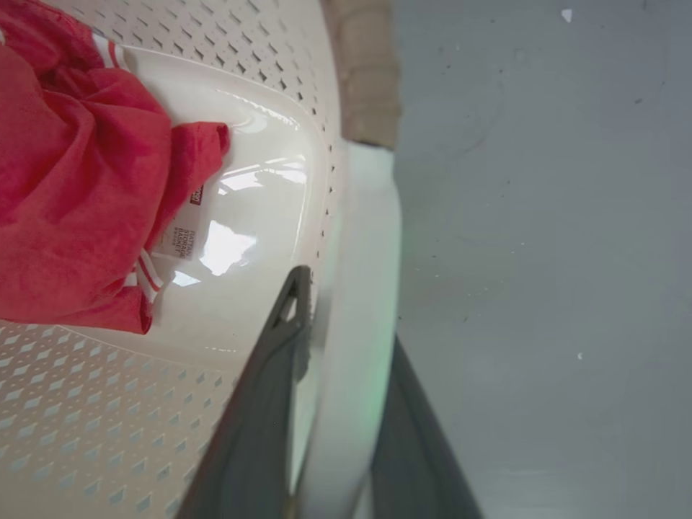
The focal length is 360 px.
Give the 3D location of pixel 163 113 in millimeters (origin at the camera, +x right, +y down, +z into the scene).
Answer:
(-107, -85, 200)

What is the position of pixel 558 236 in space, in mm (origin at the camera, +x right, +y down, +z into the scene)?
(140, -15, 244)

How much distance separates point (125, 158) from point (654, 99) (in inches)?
12.49

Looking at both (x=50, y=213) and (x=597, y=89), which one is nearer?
(x=50, y=213)

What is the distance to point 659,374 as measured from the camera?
250 mm

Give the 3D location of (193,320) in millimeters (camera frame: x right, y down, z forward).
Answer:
(-106, 42, 241)

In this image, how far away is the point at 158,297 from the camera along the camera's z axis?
238 millimetres

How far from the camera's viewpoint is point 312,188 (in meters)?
0.227

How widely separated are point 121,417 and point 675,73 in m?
0.388

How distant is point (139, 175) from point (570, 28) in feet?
0.886

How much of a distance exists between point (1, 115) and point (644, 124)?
1.154 ft

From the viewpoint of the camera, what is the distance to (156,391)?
21.3 centimetres

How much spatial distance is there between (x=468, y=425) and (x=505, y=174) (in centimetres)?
17.8

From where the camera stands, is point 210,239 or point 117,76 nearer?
point 117,76

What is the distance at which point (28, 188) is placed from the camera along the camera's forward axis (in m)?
0.160

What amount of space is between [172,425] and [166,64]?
0.213 m

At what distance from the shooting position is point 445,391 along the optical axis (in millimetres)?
259

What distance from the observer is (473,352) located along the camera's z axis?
25.9 centimetres

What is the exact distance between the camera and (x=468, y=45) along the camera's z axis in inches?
8.83

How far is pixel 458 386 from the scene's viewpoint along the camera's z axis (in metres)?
0.260

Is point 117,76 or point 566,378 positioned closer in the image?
point 117,76
